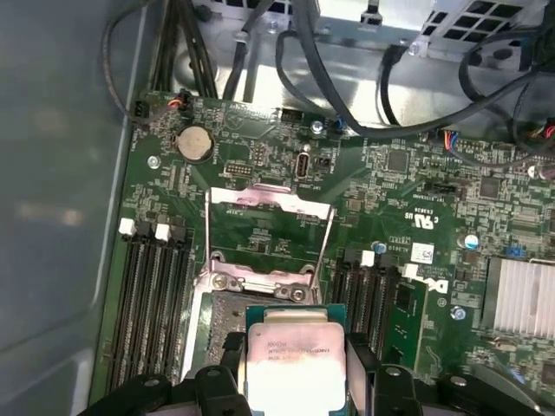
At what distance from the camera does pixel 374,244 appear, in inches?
Roughly 8.1 in.
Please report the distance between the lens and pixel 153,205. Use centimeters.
That's 20.7 cm.
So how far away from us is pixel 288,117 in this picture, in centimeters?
About 20.6 cm.
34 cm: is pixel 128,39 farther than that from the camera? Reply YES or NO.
NO
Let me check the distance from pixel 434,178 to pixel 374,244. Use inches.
It comes to 2.1 in.
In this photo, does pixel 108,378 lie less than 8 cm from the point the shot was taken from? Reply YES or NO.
NO
